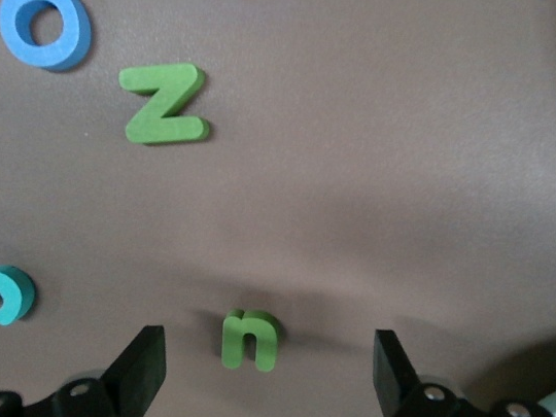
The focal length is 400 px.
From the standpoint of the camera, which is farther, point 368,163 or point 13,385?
point 13,385

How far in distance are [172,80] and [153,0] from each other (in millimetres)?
34

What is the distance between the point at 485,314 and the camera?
0.547 ft

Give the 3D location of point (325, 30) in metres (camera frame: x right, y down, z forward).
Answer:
(0.019, -0.070, 0.153)

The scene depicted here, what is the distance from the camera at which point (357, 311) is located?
0.171 meters

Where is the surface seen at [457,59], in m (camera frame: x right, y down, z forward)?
(0.070, -0.058, 0.151)

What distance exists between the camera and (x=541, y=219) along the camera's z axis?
15.9cm

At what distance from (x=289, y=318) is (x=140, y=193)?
83 millimetres

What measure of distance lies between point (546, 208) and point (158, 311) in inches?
6.67

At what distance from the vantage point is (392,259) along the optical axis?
6.53 inches

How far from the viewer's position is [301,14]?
15.3 cm

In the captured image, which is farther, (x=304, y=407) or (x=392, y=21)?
(x=304, y=407)

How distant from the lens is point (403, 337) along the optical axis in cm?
17.1

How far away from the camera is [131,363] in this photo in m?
0.125

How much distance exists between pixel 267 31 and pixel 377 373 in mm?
136

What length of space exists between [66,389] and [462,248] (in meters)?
0.147

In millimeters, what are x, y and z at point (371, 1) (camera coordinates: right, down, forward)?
(36, -80, 150)

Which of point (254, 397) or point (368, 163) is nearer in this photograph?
point (368, 163)

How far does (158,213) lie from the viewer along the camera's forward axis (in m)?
0.170

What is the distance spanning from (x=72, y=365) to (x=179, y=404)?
0.169ft

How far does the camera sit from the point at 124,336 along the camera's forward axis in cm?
18.1
